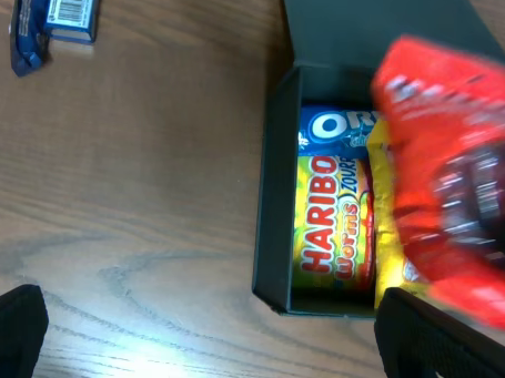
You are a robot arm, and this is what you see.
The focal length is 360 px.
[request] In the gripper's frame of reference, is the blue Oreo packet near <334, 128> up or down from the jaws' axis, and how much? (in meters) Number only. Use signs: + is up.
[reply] -0.022
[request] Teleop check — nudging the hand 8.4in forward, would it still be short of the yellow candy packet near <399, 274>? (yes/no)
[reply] No
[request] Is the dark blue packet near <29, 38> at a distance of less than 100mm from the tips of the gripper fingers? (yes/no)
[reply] No
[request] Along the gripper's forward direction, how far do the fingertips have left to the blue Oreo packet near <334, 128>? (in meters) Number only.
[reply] 0.220
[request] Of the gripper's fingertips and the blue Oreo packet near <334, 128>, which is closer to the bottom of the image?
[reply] The gripper's fingertips
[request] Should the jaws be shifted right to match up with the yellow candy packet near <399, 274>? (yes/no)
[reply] Yes
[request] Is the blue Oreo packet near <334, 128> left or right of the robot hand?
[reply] right
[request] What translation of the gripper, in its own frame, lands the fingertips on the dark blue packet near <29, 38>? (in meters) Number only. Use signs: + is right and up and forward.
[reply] -0.148, 0.047, 0.248
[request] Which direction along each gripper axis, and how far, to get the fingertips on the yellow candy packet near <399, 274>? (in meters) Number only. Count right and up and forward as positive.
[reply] 0.155, -0.125, 0.156
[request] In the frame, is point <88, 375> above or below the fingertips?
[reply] Below
